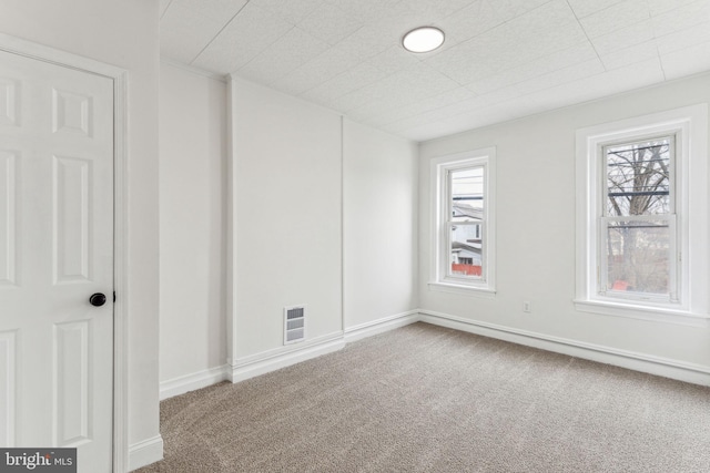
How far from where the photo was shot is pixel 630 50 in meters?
2.42

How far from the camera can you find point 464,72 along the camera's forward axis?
2764mm

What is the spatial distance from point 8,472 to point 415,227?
4.32 meters

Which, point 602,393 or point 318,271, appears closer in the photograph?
point 602,393

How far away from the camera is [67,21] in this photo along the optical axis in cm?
162

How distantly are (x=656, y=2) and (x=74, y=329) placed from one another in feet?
11.8

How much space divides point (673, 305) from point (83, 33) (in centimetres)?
468

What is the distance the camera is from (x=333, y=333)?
3643 millimetres

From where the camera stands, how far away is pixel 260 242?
3031 mm

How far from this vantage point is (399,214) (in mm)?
4590

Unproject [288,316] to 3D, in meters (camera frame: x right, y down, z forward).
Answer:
(-0.64, 0.77, 3.24)

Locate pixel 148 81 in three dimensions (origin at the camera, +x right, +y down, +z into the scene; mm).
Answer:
(-1134, -851, 1832)

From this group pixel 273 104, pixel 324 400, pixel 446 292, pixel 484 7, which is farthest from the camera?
pixel 446 292

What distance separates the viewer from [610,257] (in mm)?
3373

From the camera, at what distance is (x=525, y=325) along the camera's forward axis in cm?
379

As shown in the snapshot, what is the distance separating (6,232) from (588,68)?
3.86m

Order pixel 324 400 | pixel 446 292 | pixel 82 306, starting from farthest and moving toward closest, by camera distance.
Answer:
1. pixel 446 292
2. pixel 324 400
3. pixel 82 306

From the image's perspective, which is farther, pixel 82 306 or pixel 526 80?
pixel 526 80

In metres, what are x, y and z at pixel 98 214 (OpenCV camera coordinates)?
(-1.30, -0.11, 1.69)

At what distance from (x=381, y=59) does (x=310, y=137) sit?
3.75 feet

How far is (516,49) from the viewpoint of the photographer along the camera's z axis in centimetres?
241

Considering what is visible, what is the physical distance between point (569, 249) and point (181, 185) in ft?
12.3

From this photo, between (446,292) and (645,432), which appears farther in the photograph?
(446,292)
